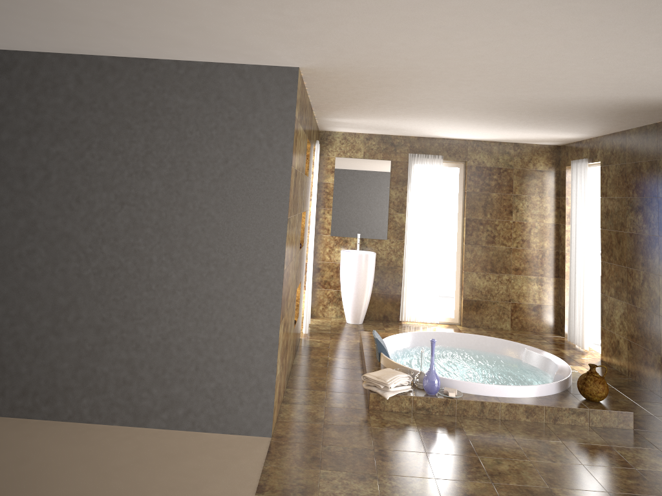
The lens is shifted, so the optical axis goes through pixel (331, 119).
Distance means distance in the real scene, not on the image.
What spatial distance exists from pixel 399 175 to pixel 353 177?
0.63m

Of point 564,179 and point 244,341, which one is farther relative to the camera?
point 564,179

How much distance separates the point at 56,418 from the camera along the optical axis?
3.71 meters

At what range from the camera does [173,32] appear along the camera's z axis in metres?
3.33

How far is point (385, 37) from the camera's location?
10.3 ft

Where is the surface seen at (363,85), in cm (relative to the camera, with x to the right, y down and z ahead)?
(26, -28, 452)

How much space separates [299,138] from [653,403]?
3.85 metres

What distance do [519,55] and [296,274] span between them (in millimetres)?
2843

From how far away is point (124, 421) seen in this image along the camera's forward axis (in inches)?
146

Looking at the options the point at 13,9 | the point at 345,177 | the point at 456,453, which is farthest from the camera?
the point at 345,177

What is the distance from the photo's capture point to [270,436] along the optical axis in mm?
3675

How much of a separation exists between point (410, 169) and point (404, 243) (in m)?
1.01

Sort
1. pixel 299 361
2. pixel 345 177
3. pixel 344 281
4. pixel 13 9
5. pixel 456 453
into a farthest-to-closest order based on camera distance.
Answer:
pixel 345 177 → pixel 344 281 → pixel 299 361 → pixel 456 453 → pixel 13 9

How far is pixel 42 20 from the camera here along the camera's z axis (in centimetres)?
325

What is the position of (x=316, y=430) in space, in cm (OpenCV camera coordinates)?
(-10, 213, 383)

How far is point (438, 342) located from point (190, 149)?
3.71 meters

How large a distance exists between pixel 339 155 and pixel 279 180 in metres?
3.87

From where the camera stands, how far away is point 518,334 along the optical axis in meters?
7.18

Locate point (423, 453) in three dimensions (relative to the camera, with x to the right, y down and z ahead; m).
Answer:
(0.59, 2.14, 3.58)

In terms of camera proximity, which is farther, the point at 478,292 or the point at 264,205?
the point at 478,292

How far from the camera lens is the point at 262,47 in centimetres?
354

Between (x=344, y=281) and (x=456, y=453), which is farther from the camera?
(x=344, y=281)

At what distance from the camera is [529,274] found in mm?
7485
